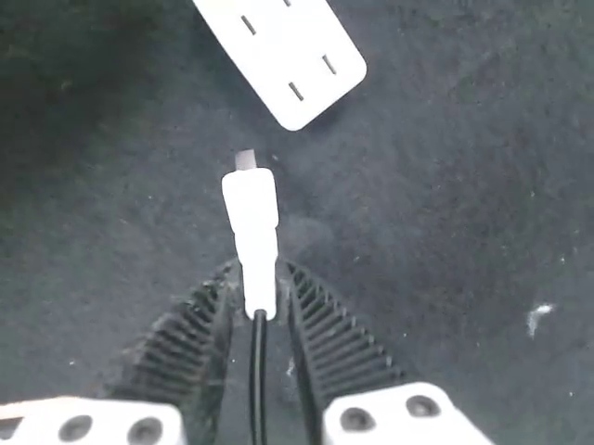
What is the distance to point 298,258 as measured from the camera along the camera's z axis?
0.157 m

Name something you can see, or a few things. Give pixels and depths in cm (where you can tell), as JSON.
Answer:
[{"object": "held plug", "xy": [251, 209]}, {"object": "centre-frame socket", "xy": [289, 56], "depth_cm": 12.4}]

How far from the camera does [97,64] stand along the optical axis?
0.435ft

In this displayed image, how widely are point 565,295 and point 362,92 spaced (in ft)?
0.399

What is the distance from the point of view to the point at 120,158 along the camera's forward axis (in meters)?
0.141

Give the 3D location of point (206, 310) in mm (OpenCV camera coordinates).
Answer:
(-21, 23, 103)

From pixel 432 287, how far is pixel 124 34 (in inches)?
5.56

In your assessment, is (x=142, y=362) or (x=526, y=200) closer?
(x=142, y=362)

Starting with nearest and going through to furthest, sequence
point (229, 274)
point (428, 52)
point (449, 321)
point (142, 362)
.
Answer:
point (142, 362) < point (229, 274) < point (428, 52) < point (449, 321)

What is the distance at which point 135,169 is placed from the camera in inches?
5.60

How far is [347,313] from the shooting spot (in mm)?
101

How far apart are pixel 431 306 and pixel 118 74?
0.465 ft

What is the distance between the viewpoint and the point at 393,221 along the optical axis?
6.21 inches

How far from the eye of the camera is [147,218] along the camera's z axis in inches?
5.79

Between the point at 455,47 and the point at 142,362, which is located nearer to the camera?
the point at 142,362

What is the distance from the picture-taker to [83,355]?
0.158m

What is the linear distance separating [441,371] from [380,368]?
0.109 m

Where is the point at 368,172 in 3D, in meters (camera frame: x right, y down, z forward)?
(0.027, -0.016, 0.152)
